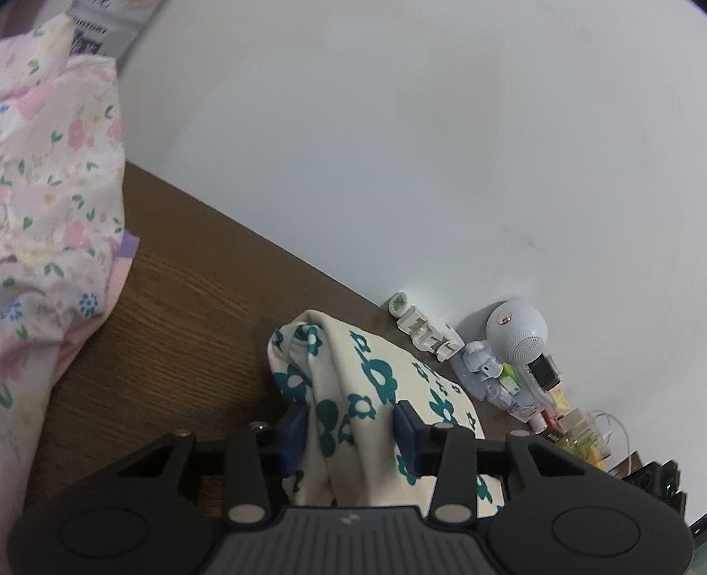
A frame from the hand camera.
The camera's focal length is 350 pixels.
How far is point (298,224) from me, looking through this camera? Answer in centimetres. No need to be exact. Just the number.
32
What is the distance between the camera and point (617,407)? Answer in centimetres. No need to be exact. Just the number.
75
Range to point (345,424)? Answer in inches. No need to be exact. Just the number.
5
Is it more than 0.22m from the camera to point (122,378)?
No
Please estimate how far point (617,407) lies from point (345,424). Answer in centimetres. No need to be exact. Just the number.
101
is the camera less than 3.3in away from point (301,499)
No
